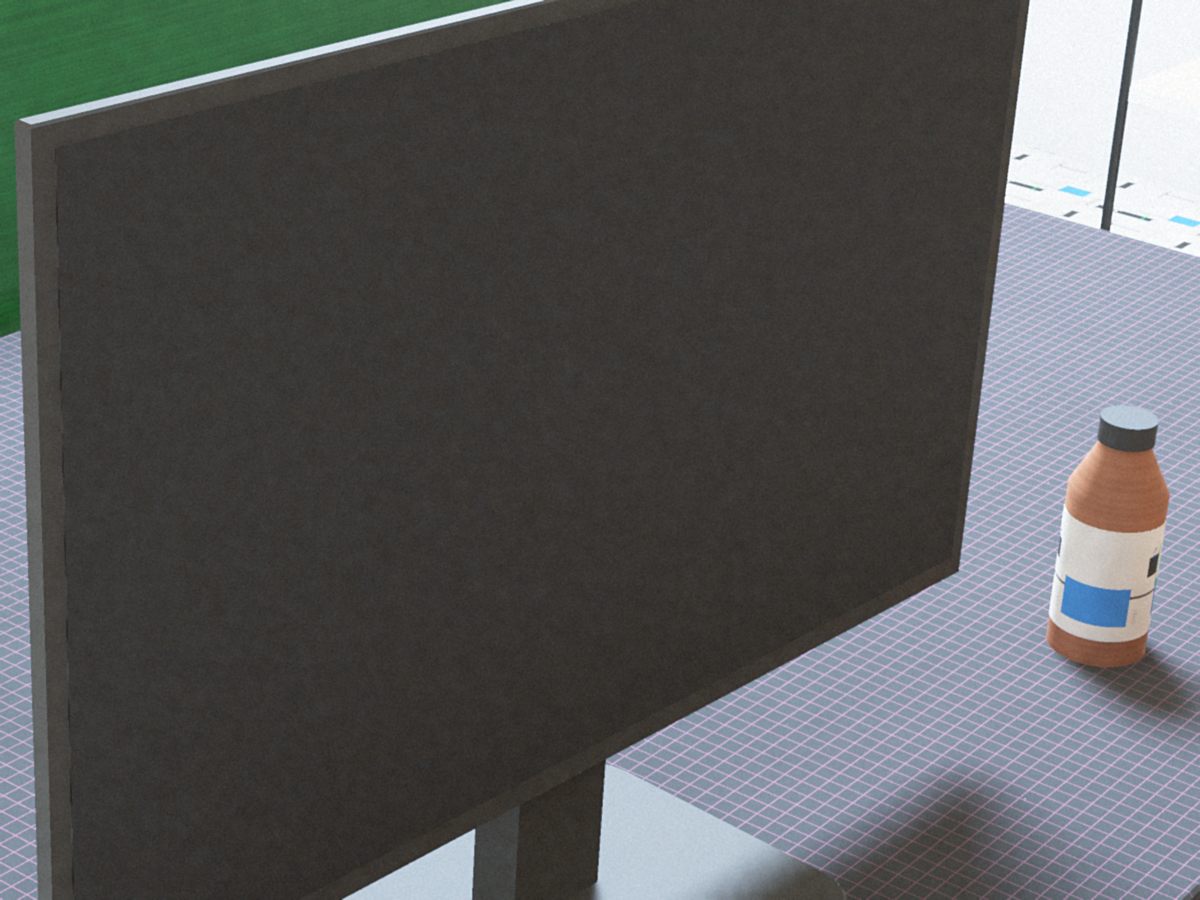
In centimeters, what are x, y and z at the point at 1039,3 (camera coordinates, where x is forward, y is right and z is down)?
(450.7, 70.8, -72.0)

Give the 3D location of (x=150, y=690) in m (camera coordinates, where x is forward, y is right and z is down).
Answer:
(0.973, -0.156, 0.084)

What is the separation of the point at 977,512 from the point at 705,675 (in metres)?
0.44

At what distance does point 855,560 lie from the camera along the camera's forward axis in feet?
4.28

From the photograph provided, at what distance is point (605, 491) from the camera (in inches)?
44.83

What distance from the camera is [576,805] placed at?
1214mm

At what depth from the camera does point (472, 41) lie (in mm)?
992

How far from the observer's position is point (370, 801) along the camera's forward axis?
108.7 centimetres

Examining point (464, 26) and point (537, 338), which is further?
point (537, 338)

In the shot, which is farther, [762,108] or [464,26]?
[762,108]

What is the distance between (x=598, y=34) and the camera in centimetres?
104.2

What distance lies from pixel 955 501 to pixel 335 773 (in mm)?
413

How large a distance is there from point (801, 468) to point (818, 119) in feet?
0.54

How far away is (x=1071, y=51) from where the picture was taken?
14.743 ft

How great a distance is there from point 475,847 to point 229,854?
7.71 inches

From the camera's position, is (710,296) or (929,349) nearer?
(710,296)

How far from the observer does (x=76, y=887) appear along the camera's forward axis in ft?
3.21
